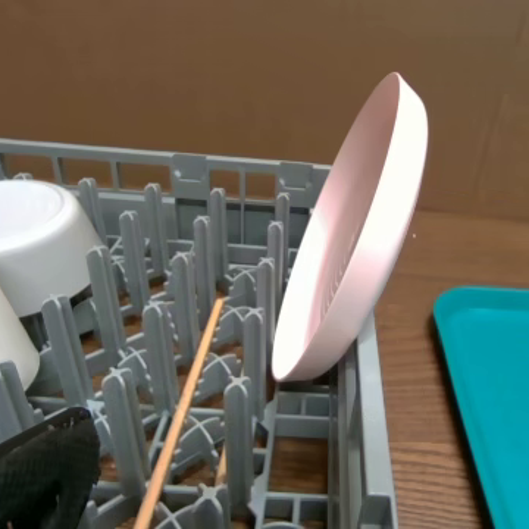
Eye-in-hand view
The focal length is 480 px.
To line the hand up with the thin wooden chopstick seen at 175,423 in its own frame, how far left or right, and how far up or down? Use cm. It's 8.2 cm left and 11.8 cm down.
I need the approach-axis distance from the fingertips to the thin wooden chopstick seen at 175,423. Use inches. 4.8 in more.
